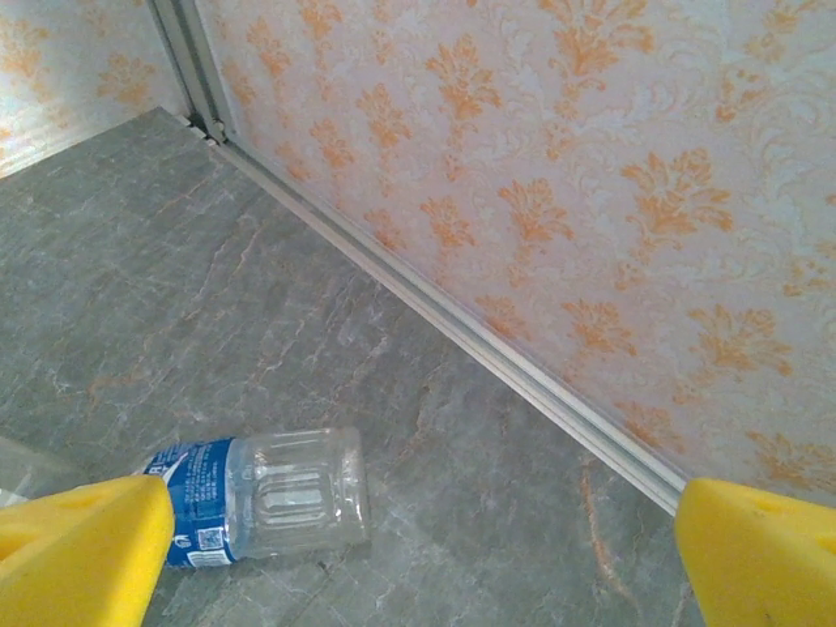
**Question:** Could you work out how far sideways the hand has to go to line up with the blue-labelled bottle? Roughly is fine.
**Answer:** Left: 3 inches.

**Question:** How far ahead of the fingertips, in the direction they point, is the blue-labelled bottle? Roughly is fine.
**Answer:** 5 inches.

